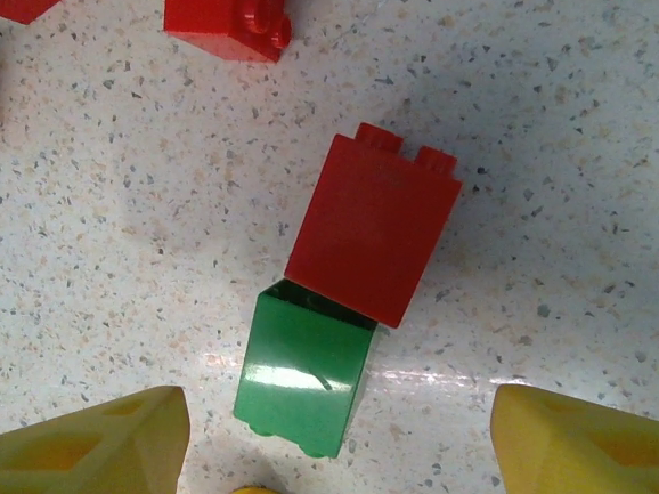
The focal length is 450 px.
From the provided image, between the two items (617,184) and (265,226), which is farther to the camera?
(265,226)

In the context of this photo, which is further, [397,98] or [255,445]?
[255,445]

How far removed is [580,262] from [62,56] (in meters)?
0.18

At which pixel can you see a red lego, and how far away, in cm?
(373, 227), 10.5 cm

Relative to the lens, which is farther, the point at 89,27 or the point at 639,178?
the point at 89,27

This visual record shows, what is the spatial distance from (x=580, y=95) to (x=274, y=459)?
15.1 cm

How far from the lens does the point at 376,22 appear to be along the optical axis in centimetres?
12.7

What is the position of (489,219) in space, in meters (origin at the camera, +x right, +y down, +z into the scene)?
(0.046, -0.008, 0.127)

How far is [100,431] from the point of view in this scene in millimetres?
71

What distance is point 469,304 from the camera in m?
0.13

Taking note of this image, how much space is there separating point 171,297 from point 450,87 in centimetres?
11.7

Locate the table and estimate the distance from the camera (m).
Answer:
(604,136), 0.115 m

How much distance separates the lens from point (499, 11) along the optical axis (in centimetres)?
11.8

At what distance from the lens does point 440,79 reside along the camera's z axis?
12.4 cm

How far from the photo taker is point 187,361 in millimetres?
164

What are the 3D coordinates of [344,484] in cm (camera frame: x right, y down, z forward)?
(0.5, 8.2, 15.4)

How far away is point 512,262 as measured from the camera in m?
0.13

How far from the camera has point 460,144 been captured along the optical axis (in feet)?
0.41

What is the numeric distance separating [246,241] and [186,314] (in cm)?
3.7
